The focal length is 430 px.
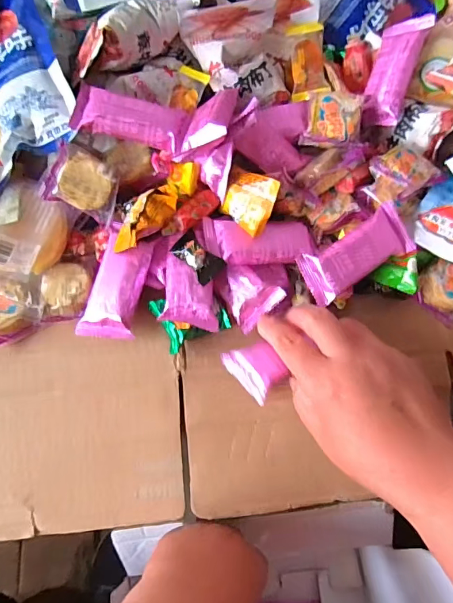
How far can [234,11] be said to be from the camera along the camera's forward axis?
333 millimetres

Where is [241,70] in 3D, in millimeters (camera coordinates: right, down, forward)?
(13, -197, 363)

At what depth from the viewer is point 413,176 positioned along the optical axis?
0.339 meters

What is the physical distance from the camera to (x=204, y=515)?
1.109ft

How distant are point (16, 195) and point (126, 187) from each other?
90 mm

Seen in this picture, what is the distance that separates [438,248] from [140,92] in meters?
0.281

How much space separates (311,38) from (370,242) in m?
0.201

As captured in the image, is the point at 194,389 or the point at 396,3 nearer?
the point at 194,389

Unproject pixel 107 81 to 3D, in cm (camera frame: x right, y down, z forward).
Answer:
(-10.3, -19.0, 36.9)

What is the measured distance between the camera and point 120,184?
351 mm

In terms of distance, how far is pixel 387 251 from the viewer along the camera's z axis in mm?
345

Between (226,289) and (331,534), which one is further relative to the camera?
(331,534)

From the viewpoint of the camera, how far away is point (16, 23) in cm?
36.1

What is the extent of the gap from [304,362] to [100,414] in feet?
0.559

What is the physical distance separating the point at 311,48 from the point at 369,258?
20.3 centimetres

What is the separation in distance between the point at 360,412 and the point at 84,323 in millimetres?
215

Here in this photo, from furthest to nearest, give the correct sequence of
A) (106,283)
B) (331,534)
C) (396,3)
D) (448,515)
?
(331,534) → (396,3) → (106,283) → (448,515)

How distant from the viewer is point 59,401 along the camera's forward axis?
0.345 metres

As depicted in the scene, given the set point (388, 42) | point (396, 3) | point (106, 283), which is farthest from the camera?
point (396, 3)

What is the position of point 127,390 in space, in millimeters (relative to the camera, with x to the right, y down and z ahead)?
(-79, 72, 343)

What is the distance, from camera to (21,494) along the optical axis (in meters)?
0.338

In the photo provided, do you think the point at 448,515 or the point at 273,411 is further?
the point at 273,411

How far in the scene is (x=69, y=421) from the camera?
0.344 meters
